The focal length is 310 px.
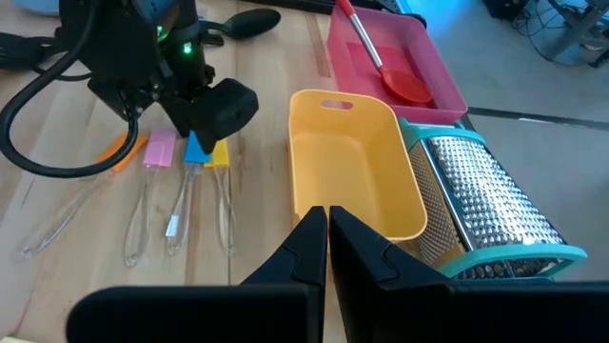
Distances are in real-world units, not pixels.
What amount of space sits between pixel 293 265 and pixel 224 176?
13.55 inches

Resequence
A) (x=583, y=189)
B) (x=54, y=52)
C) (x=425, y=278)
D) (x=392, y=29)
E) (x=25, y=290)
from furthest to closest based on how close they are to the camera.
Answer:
1. (x=583, y=189)
2. (x=392, y=29)
3. (x=54, y=52)
4. (x=25, y=290)
5. (x=425, y=278)

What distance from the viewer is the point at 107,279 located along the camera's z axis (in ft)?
0.992

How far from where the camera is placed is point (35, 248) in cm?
30.3

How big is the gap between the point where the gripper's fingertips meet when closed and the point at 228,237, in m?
0.269

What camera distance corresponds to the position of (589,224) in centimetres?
174.5

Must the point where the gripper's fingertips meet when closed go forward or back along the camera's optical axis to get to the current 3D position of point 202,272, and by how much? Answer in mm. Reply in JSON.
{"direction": "forward", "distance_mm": 218}

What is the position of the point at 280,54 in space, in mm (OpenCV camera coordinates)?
(-42, -206, 557)

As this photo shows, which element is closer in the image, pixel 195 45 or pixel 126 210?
pixel 195 45

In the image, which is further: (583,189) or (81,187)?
(583,189)

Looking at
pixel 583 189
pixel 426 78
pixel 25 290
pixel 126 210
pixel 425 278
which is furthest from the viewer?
pixel 583 189

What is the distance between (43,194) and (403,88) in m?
0.541

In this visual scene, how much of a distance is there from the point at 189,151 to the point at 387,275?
1.226 ft

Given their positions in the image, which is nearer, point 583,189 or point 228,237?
point 228,237

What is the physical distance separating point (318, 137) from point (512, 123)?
86.37 inches

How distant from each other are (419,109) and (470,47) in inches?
103.71

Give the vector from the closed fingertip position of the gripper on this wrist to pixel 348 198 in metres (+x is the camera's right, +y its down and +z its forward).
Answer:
(0.050, 0.020, 0.307)

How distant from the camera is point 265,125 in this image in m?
0.459

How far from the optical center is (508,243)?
0.972ft

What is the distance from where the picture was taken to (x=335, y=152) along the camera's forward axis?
456 millimetres

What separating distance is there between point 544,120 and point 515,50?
35.38 inches

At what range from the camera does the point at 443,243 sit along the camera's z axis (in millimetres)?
331

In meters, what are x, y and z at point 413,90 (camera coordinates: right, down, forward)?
(0.198, -0.143, 0.558)

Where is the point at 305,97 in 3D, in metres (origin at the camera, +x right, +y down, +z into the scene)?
(0.003, -0.095, 0.410)

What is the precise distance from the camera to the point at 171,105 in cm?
31.9

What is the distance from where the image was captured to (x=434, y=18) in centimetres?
273.5

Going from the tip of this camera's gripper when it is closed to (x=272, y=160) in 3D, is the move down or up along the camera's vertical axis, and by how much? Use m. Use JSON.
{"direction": "up", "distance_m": 0.031}
